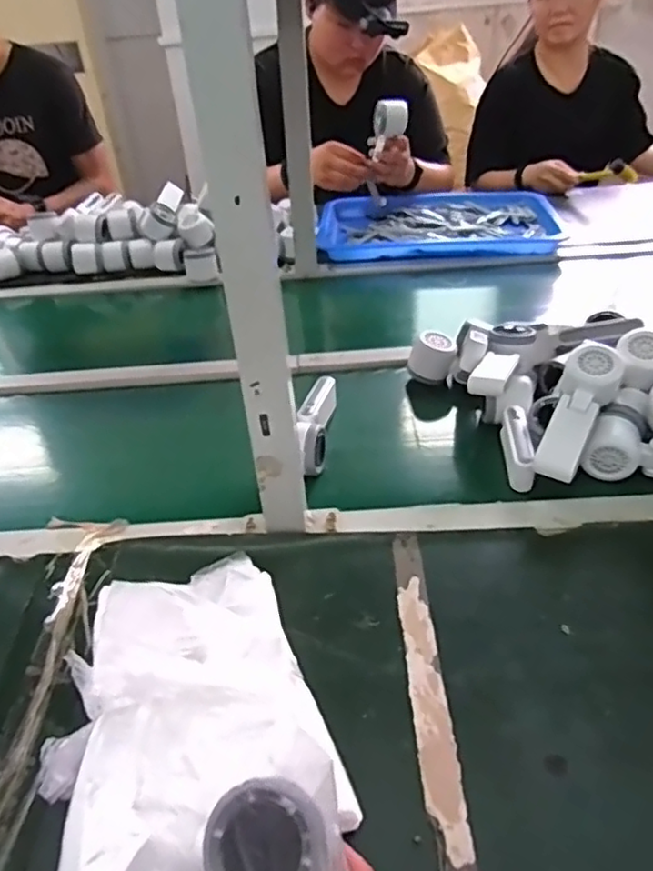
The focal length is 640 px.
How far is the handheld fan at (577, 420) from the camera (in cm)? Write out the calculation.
Opposite edges: (603, 344), (553, 479)
Real span ≈ 15.3 cm
Apparent span = √((603 − 553)² + (479 − 344)²) = 144 px
Distance from the camera = focal length × real span ÷ apparent span = 640 × 15.3 ÷ 144 = 68.0 cm
